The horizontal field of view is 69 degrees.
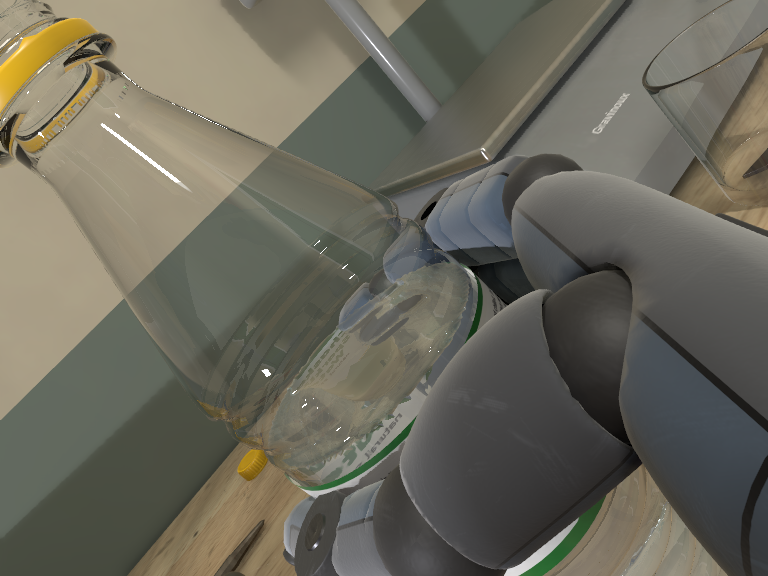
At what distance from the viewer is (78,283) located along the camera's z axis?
57.9 cm

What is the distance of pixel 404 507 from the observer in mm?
85

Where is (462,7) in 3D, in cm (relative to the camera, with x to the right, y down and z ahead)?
(10.9, -38.8, 78.0)

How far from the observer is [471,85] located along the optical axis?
2.035 feet

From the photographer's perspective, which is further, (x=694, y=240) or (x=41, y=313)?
(x=41, y=313)

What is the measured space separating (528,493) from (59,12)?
0.682 meters

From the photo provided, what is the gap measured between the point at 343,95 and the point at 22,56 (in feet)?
2.119

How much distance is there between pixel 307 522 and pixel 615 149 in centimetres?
34.5

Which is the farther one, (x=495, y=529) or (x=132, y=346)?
(x=132, y=346)

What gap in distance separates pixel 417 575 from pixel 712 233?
6.2 centimetres

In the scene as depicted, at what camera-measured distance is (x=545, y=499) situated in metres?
0.073

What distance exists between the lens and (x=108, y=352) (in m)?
0.590

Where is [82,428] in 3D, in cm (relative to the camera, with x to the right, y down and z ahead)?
(-31.0, 14.5, 58.0)

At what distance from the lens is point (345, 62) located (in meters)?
0.706

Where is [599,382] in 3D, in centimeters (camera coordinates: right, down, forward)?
(2.6, 1.1, 6.7)

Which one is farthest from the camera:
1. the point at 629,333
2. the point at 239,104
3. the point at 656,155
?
the point at 239,104

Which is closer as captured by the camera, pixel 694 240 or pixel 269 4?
pixel 694 240

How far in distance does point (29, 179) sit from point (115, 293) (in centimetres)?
13.7

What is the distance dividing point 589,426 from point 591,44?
49.2 cm

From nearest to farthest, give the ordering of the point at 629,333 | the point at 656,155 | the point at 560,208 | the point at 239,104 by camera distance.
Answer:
1. the point at 629,333
2. the point at 560,208
3. the point at 656,155
4. the point at 239,104

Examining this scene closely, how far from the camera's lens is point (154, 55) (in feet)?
2.003

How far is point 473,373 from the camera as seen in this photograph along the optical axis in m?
0.077

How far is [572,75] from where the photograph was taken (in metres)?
0.453
